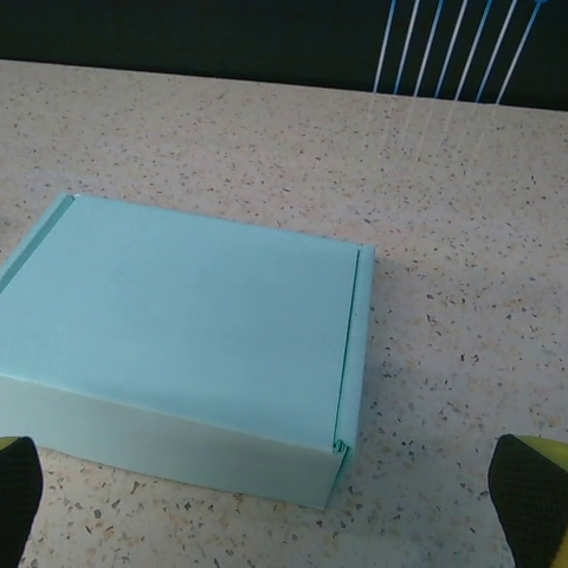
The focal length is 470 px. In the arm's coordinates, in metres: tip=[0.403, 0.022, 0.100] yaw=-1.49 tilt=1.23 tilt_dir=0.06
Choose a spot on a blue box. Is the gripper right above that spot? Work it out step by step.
Blue box: at (163, 343)
Going straight down, the gripper lands: below the picture
Gap right in the picture ≈ -0.035 m
Gap up in the picture ≈ 0.064 m
Picture right, in the arm's axes = (cos(yaw), sin(yaw)) = (cos(-1.49), sin(-1.49)) = (0.081, -0.997)
Picture up, in the arm's axes = (-sin(yaw), cos(yaw)) = (0.997, 0.081)
Move = gap right × picture right + gap up × picture up = -0.035 × (0.081, -0.997) + 0.064 × (0.997, 0.081) = (0.061, 0.040) m
Goal = tip + move = (0.403, 0.022) + (0.061, 0.040) = (0.464, 0.062) m
Distance to move = √(0.061² + 0.040²) = 0.073 m
Lined up (within 0.02 m)? 0.073 ≥ 0.02, so no
